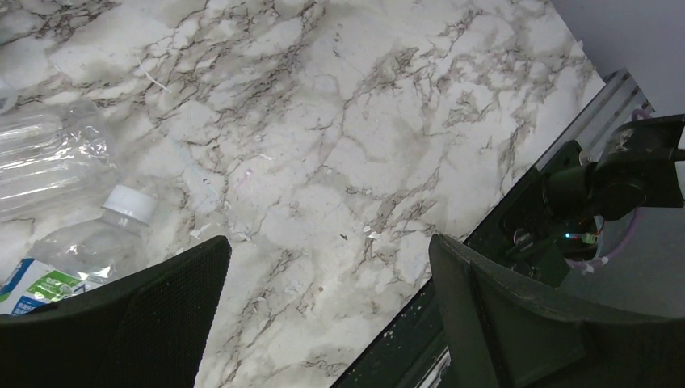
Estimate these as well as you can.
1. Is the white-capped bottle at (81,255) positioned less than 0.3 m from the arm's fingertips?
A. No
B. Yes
B
